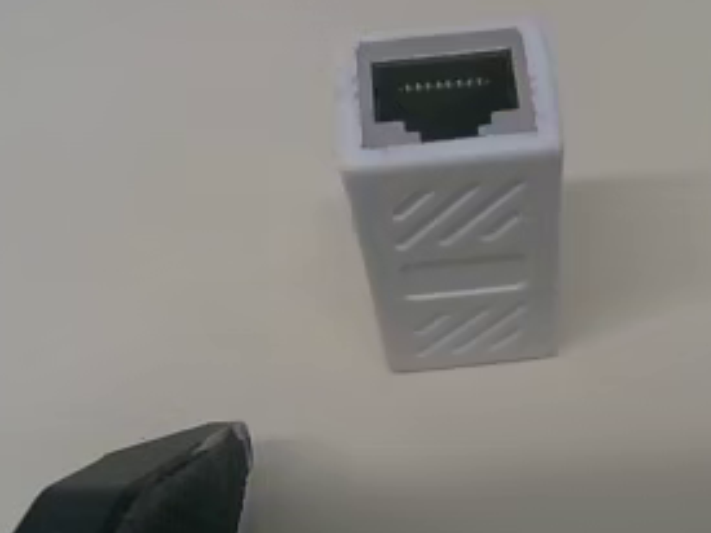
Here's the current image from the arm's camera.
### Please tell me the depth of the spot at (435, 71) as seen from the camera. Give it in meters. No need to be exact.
0.10 m

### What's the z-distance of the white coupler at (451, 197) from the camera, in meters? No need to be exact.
0.09 m

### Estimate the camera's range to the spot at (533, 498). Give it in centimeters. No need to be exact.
10 cm

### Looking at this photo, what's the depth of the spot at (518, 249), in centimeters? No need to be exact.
10 cm

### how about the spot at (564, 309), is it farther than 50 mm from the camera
Yes

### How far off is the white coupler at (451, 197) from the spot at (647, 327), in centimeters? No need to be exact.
3 cm

